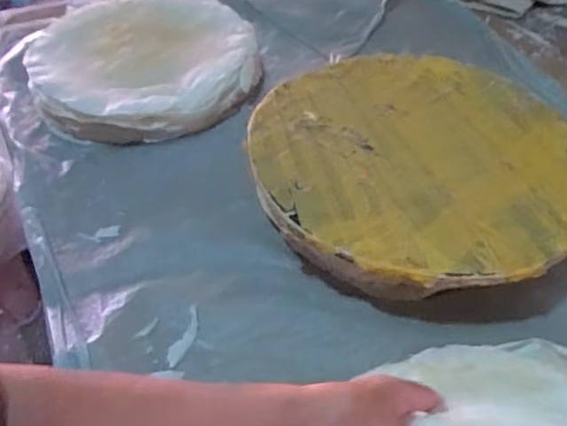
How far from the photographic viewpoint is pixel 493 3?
1166 mm

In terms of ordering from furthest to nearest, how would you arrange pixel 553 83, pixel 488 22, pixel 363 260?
pixel 488 22, pixel 553 83, pixel 363 260

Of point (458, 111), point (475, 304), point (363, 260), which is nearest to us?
point (363, 260)

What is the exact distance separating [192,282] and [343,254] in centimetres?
18.8

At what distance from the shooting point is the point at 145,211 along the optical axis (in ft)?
2.602

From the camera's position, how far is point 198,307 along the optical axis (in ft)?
2.169

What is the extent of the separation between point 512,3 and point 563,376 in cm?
82.9

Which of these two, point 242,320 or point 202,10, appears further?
point 202,10

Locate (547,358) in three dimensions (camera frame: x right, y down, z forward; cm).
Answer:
(25.4, 13.9, 59.6)

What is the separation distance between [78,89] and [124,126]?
94 mm

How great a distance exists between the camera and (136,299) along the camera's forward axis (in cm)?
67.5

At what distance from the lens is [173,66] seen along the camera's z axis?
0.926 meters

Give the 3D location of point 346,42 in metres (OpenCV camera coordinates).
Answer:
(0.114, -0.308, 1.067)

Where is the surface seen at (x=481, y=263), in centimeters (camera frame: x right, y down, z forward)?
(20.0, 5.1, 61.7)

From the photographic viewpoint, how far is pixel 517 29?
1.107 meters

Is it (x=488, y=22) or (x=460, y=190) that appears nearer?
(x=460, y=190)

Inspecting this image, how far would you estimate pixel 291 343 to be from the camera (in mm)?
640

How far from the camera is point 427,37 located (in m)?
1.094

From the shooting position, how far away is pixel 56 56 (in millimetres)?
940

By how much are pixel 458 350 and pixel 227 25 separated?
0.664 metres

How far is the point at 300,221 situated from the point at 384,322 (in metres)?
0.141

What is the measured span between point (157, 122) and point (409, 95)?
1.193 ft

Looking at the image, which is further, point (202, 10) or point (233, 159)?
point (202, 10)
